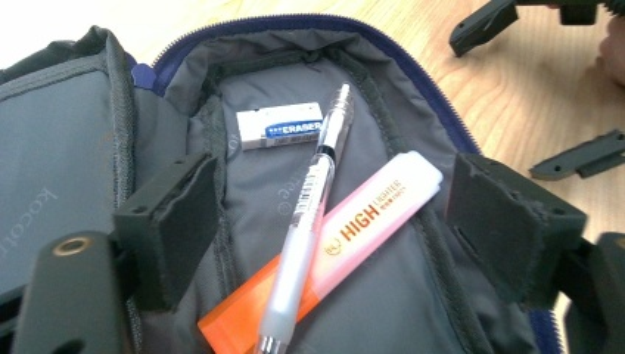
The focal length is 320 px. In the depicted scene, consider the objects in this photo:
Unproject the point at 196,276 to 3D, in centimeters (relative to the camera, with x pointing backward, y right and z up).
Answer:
(-13.2, -4.7, -4.2)

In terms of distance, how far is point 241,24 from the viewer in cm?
15.5

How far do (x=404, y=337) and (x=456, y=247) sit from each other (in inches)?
1.82

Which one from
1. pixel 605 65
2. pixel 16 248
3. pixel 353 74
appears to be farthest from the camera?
pixel 605 65

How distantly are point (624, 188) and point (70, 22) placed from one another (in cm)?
35.2

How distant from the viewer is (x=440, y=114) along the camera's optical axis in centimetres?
15.8

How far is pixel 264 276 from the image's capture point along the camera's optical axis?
4.64 inches

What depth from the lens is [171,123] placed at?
14.9cm

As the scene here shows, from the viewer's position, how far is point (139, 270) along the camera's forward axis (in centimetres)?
7.1

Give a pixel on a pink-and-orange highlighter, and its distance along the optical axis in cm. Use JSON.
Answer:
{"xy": [361, 227], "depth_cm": 13.1}

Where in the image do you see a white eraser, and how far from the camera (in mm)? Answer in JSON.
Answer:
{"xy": [282, 127], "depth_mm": 158}

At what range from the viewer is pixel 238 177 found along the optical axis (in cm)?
15.7

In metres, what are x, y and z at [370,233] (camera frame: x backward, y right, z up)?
(-0.131, 0.024, -0.023)

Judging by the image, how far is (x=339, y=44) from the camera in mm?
177

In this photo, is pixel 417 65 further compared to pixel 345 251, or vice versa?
pixel 417 65

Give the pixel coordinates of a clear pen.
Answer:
(310, 214)

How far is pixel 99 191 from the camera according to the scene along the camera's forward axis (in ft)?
0.38

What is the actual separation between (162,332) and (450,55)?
230mm

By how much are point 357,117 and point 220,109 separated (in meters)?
0.07

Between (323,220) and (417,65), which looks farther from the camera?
(417,65)
